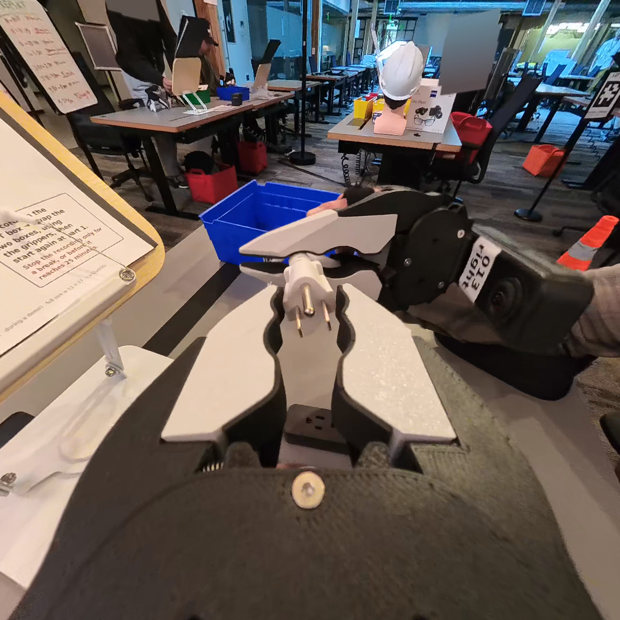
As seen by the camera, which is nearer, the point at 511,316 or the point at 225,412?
the point at 225,412

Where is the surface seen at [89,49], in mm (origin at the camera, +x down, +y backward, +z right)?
(-2362, -2359, -1998)

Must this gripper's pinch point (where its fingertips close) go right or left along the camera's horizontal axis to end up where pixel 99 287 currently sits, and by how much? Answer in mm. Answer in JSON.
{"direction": "left", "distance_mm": 177}

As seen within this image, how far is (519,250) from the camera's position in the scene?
15.1cm

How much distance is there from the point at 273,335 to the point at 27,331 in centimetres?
21.0

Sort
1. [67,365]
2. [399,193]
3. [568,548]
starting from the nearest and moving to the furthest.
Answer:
[568,548], [399,193], [67,365]

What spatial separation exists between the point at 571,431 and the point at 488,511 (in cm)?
41.3

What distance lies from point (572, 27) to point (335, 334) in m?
8.20

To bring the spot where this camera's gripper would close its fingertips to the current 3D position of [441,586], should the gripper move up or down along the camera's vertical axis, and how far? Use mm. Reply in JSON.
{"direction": "down", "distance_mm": 52}

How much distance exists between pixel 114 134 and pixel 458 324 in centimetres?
307.7

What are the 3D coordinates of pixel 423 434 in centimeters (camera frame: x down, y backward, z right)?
(3.0, -6.2, 2.7)

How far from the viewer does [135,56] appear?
2.03 meters

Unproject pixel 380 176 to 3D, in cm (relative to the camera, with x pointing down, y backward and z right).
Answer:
(-87.3, -169.7, 46.0)

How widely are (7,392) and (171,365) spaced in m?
0.19

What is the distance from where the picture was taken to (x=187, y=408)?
68mm

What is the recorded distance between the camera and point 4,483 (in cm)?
24.7

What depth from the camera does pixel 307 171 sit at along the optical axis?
3.38 m

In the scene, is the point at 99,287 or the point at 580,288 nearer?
the point at 580,288

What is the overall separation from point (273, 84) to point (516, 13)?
5195mm

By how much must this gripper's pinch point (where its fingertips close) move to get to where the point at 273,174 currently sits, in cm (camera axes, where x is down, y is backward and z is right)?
(-168.9, -312.2, -46.0)

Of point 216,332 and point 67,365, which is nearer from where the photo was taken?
point 216,332

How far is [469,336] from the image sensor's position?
35.3cm

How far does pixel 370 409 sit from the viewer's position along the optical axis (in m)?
0.07

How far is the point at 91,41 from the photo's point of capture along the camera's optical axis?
2.33 m

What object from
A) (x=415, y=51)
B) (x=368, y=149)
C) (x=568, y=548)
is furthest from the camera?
(x=368, y=149)

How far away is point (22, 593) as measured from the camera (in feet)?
0.71

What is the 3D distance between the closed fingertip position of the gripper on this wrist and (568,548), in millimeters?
119
